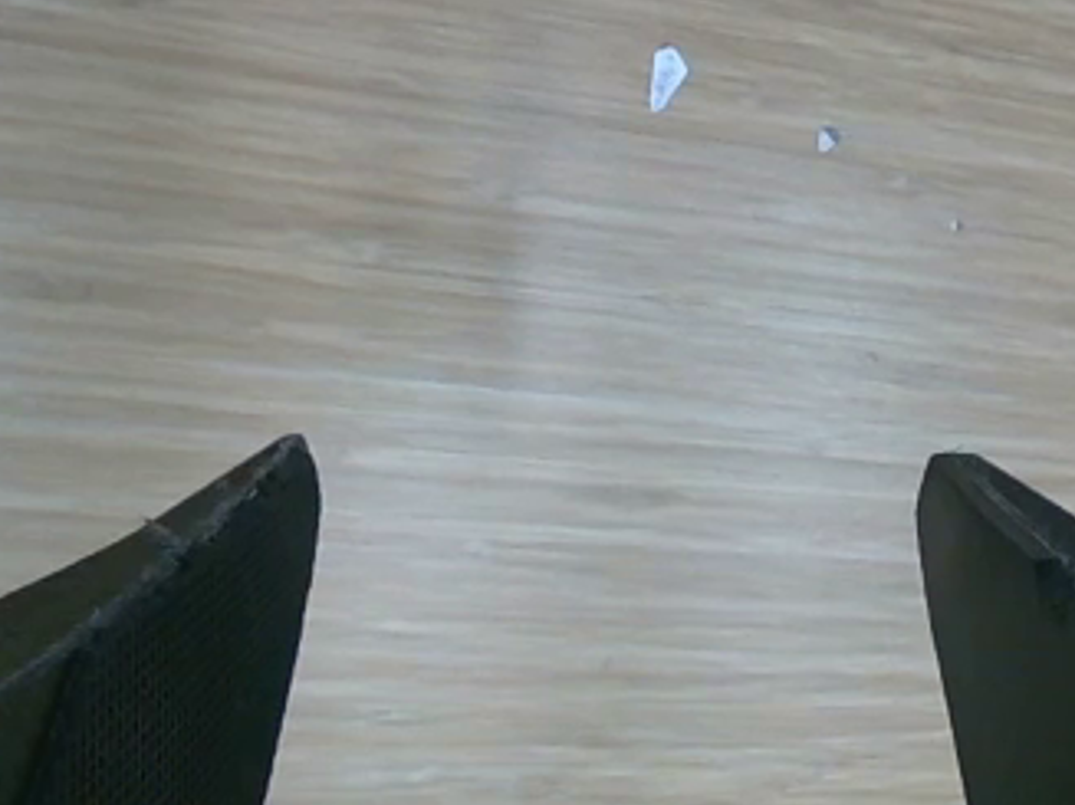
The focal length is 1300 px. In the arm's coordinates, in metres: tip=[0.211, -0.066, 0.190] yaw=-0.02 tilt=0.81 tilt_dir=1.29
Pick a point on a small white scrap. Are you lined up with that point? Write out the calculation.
Small white scrap: at (672, 70)
Spot straight below the gripper: (446, 320)
Offset right in the image ≈ 0.058 m
Offset up in the image ≈ 0.062 m
Image right, in the arm's axes = (cos(yaw), sin(yaw)) = (cos(-0.02), sin(-0.02)) = (1.000, -0.020)
Image up, in the arm's axes = (-sin(yaw), cos(yaw)) = (0.020, 1.000)
Move = offset right · image right + offset up · image up = 0.058 · (1.000, -0.020) + 0.062 · (0.020, 1.000) = (0.059, 0.061) m
Target = tip + move = (0.211, -0.066) + (0.059, 0.061) = (0.270, -0.005) m
Length of the move = √(0.059² + 0.061²) = 0.085 m
Lined up (within 0.02 m)? 0.085 ≥ 0.02, so no
